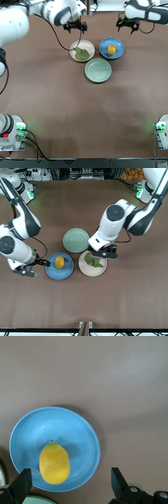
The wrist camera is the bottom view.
What's the length of the vector from the blue plate at <72, 427> to the lemon at <54, 462>? Give it in millimeters. 81 mm
What's the length of the vector from point <0, 480> to point <12, 359>? Give it in millimeters. 285 mm
What's the length of the vector from point <77, 420> to point <138, 409>? Give it in millimeters. 129 mm
What's the length of the vector from point <164, 393> to point <24, 480>? Give it in millimeters. 289 mm
Say the depth of the blue plate at <72, 427>. Give it in millimeters. 291 mm
Estimate the distance from the camera to the lemon at <54, 462>. Give it in millimeters. 256 mm
